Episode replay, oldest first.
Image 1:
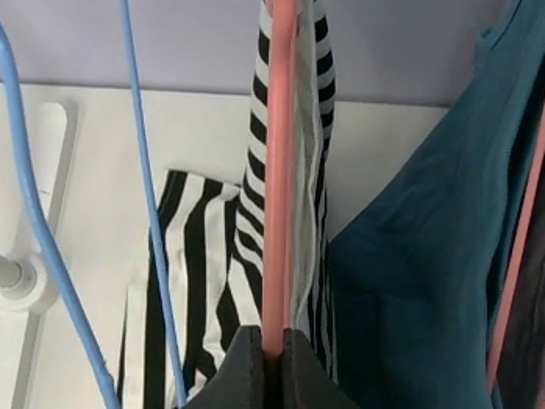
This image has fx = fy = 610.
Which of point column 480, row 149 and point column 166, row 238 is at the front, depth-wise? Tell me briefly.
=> Closer: point column 480, row 149
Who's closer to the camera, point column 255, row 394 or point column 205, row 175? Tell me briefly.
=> Point column 255, row 394.
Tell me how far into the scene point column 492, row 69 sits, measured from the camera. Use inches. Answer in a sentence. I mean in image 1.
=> It's roughly 13.3 in from the lens.
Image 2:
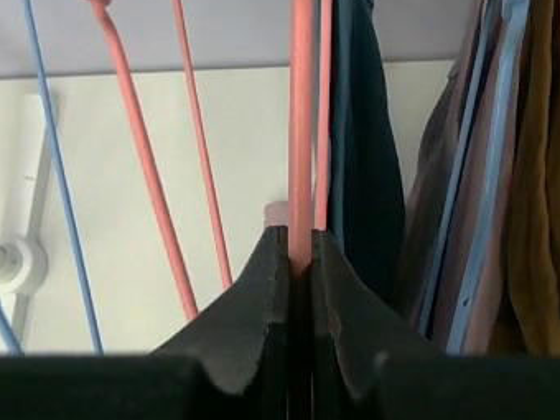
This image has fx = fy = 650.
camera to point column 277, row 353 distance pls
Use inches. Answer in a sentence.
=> Its depth is about 3.2 in.
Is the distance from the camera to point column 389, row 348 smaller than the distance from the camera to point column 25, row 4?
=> yes
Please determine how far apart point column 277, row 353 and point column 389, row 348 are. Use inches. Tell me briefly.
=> ~0.5 in
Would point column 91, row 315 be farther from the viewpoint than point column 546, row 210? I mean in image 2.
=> yes
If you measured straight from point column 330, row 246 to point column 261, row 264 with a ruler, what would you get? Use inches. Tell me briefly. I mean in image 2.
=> About 0.6 in apart.
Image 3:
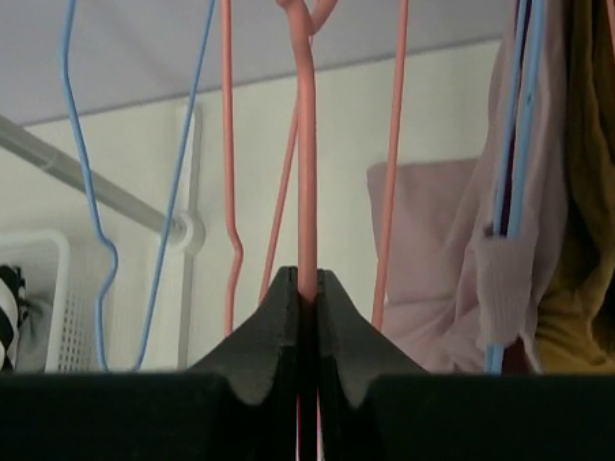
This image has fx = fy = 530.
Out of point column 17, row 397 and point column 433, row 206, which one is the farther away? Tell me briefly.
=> Point column 433, row 206, by depth.
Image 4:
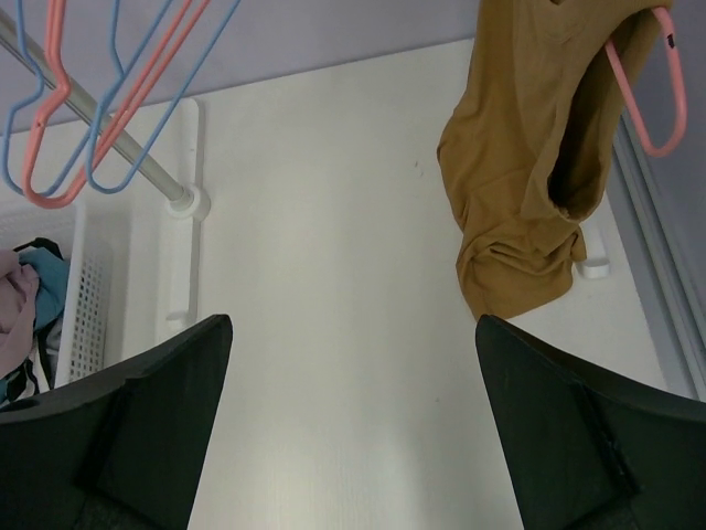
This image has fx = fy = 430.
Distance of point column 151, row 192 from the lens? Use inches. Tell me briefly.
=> 26.0 in from the camera.
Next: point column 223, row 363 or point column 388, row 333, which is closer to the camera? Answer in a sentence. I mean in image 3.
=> Point column 223, row 363 sits closer.
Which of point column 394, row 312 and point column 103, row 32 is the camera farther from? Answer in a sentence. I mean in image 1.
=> Point column 103, row 32 is farther.
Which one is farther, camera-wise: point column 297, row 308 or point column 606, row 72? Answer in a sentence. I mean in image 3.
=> My answer is point column 606, row 72.
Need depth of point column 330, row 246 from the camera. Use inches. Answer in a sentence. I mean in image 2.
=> It's about 5.0 in away.
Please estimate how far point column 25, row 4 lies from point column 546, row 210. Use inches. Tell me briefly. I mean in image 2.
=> Best guess: 19.1 in.
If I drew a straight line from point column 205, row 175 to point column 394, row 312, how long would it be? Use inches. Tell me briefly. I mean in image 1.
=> 9.9 in or so.
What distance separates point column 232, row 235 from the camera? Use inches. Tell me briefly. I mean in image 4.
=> Maybe 23.9 in.
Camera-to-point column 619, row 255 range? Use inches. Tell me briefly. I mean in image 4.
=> 19.8 in.
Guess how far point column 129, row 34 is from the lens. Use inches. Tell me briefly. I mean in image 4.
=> Maybe 23.5 in.
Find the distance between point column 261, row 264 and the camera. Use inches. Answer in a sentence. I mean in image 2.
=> Point column 261, row 264 sits about 4.6 in away.
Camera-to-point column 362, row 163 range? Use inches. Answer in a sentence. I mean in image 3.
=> That's 25.4 in.
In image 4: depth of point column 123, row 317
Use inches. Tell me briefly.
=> 23.4 in, roughly.
